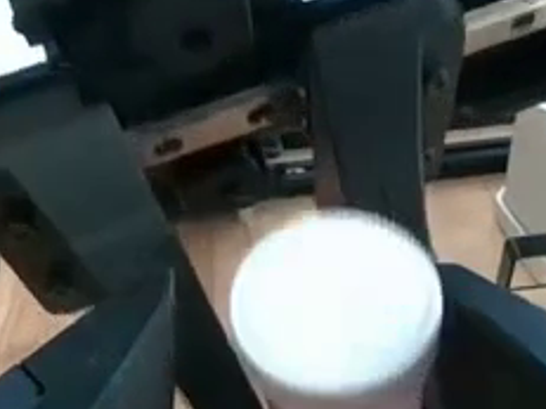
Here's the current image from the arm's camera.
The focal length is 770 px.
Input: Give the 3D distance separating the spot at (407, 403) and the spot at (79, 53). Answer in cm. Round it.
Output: 8 centimeters.
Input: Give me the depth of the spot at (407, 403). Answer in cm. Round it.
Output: 10 centimeters.
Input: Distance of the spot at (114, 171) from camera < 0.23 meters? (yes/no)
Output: Yes.
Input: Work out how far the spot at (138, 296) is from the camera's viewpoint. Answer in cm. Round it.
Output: 9 centimeters.
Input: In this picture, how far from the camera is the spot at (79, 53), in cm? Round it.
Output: 13 centimeters.
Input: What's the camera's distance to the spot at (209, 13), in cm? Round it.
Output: 13 centimeters.
